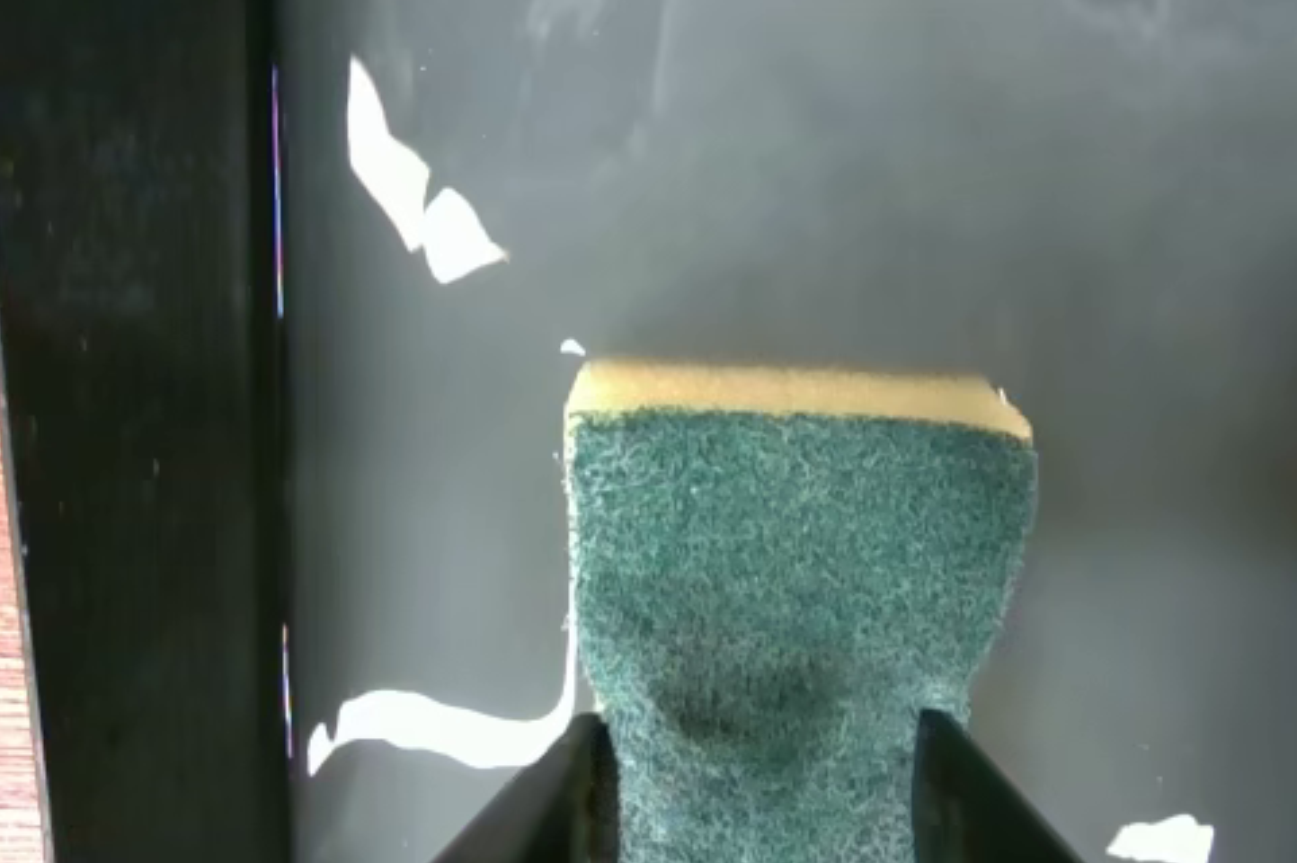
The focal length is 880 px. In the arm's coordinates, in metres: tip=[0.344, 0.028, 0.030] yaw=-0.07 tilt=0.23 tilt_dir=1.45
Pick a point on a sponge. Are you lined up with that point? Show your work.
Sponge: pixel (802, 500)
Going straight down, the gripper lands at: (755, 713)
Gap right in the picture ≈ 0.005 m
Gap up in the picture ≈ 0.027 m
Picture right, in the arm's axes = (cos(yaw), sin(yaw)) = (cos(-0.07), sin(-0.07)) = (0.998, -0.070)
Picture up, in the arm's axes = (-sin(yaw), cos(yaw)) = (0.070, 0.998)
Move = gap right * picture right + gap up * picture up = 0.005 * (0.998, -0.070) + 0.027 * (0.070, 0.998) = (0.007, 0.027) m
Goal = tip + move = (0.344, 0.028) + (0.007, 0.027) = (0.351, 0.055) m
Distance to move = sqrt(0.007^2 + 0.027^2) = 0.028 m
Lined up (within 0.02 m)? 0.028 >= 0.02, so no
